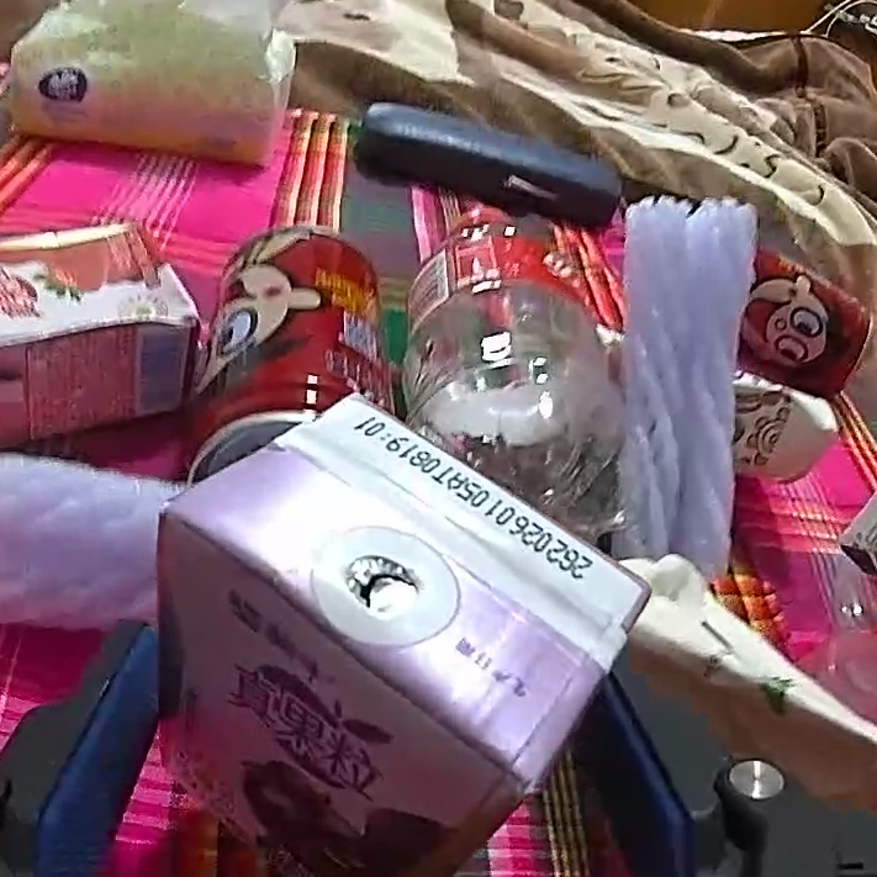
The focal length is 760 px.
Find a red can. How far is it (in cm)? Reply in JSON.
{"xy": [302, 333], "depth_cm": 17.7}
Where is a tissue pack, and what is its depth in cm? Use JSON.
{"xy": [154, 62], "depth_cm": 31.8}
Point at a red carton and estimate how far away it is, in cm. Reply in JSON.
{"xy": [62, 333], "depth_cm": 17.9}
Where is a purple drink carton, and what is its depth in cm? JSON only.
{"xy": [389, 654], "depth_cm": 7.9}
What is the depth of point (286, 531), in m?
0.088
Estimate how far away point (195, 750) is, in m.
0.109
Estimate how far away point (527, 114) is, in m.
0.584
